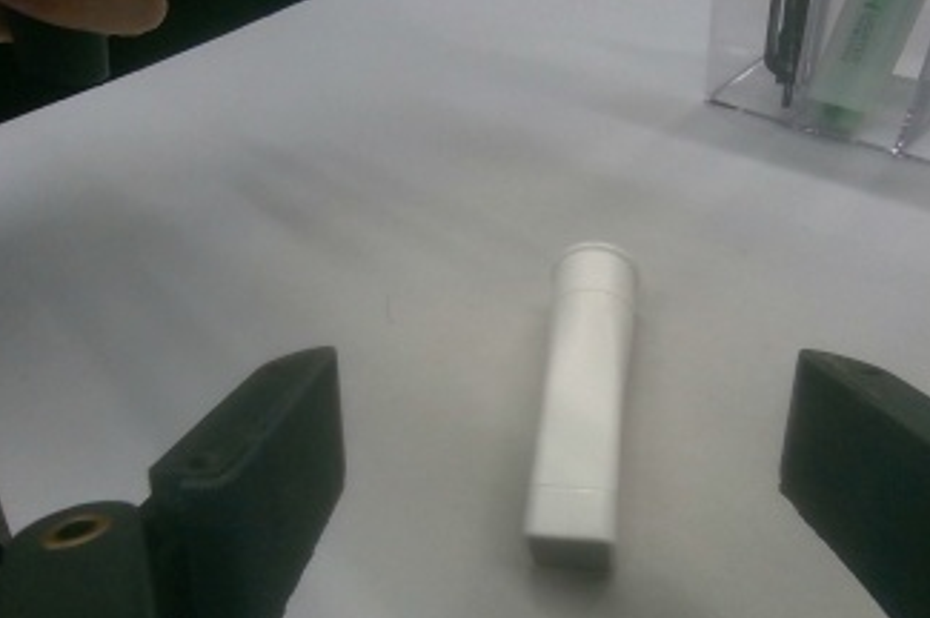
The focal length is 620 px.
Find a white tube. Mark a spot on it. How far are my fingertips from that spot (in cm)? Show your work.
Where the fingertips would meet: pixel (554, 377), depth ≈ 11.2 cm
White tube: pixel (582, 407), depth ≈ 14.7 cm
Ahead = object depth - fingertip depth = 14.7 - 11.2 = 3.5 cm
Right of the fingertips ≈ 0.9 cm
Down from the fingertips ≈ 0.9 cm
Distance = √(ahead² + right² + down²) = √(3.5² + 0.9² + 0.9²) = 3.7 cm
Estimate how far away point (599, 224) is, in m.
0.23
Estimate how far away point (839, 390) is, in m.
0.08
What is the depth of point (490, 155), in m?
0.27
